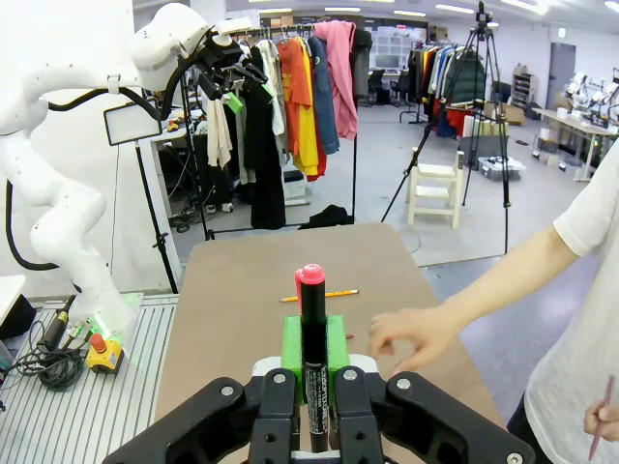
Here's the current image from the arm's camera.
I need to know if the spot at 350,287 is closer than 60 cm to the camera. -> nope
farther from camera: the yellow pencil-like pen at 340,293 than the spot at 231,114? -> nope
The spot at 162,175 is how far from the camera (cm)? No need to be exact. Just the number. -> 306
